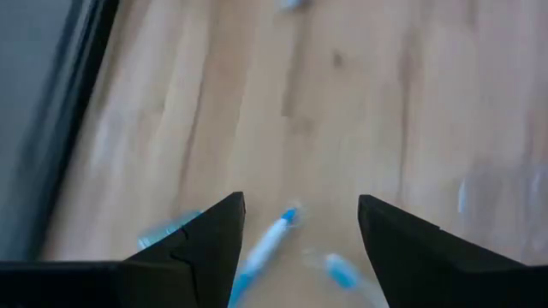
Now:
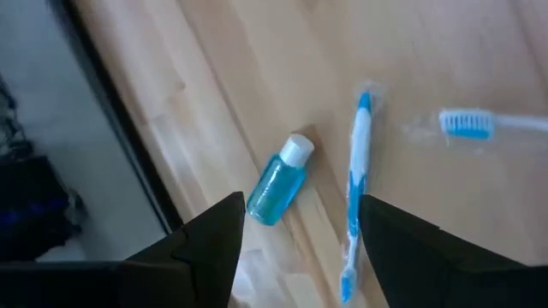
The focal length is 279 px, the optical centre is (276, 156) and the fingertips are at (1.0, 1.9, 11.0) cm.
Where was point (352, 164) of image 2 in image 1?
[254, 256]
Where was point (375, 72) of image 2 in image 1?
[305, 200]
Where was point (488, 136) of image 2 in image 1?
[348, 286]
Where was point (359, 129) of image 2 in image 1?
[273, 233]
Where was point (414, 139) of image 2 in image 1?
[306, 262]
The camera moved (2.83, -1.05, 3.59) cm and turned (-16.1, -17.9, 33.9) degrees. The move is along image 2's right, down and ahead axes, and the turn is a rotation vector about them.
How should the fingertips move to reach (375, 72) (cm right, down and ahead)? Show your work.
In image 1: (305, 200)
Lens distortion: small
With the camera's turn undone = (305, 200) rotated by (16.1, 17.9, -33.9) degrees = (393, 72)
Parallax in x = 393 - 375 = 18 px
Pixels from centre = 393 - 276 = 117 px
Depth = (focal length · move right - pixels from centre · move ahead) / parallax = (279 · 2.83 - 117 · 3.59) / 18 = (789.57 - 420.03) / 18 = 369.54 / 18 = 20.5 cm
Right of the camera = (x - centre x) · depth / focal length = (375 - 276) · 20.5 / 279 = 7.3 cm
Down from the camera = (y - centre y) · depth / focal length = (72 - 156) · 20.5 / 279 = -6.2 cm
Offset = (right, down, depth) - fingertips = (7.3, -6.2, 20.5) - (1.0, 1.9, 11.0) = (6.3, -8.1, 9.5) cm
Would closing now pinch that exact spot? no
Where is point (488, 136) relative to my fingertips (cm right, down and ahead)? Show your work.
In image 1: (348, 286)
Lens distortion: small, but there's too little parallax to triangulate reliably
Estimated depth ≈ 16.8 cm
Right of the camera ≈ 13.0 cm
Down from the camera ≈ -1.2 cm
Offset = (right, down, depth) - fingertips = (13.0, -1.2, 16.8) - (1.0, 1.9, 11.0) = (12.0, -3.1, 5.8) cm
Would closing now pinch that exact spot? no
